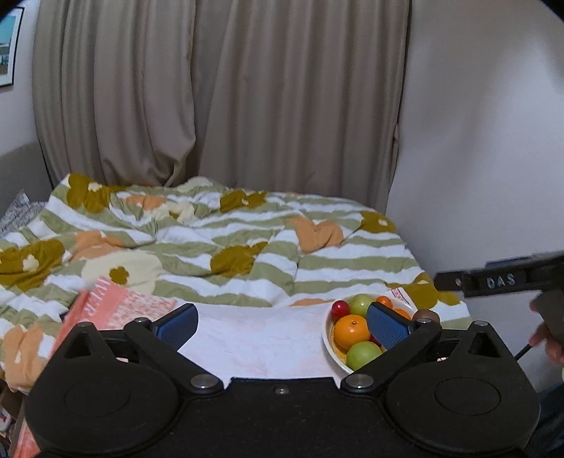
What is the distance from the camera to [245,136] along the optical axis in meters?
1.34

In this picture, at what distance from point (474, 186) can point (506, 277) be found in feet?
2.91

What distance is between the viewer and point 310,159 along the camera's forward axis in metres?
1.44

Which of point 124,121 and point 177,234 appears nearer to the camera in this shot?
point 177,234

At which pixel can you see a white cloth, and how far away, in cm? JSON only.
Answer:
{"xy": [261, 335], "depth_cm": 41.1}

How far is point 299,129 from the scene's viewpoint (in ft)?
4.31

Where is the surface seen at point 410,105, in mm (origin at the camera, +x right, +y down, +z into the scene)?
(680, -744, 1125)

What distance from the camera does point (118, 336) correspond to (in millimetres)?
84

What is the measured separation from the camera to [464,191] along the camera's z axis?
0.84 m

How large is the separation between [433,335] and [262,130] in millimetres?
1409

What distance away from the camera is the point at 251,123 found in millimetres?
1300

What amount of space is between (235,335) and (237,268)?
0.42m

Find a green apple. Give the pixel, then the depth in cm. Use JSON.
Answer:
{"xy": [363, 354], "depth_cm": 33.3}

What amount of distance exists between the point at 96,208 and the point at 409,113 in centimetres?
156.2

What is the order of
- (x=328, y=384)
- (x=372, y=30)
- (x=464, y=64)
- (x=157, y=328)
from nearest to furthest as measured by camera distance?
(x=328, y=384), (x=157, y=328), (x=464, y=64), (x=372, y=30)

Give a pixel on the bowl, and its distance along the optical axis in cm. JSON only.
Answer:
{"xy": [329, 338], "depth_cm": 38.9}

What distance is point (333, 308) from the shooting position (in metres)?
0.42

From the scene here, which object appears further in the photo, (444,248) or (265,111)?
(265,111)

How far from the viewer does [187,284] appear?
0.75m

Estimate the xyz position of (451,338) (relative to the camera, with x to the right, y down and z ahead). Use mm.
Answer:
(65, 35, 80)
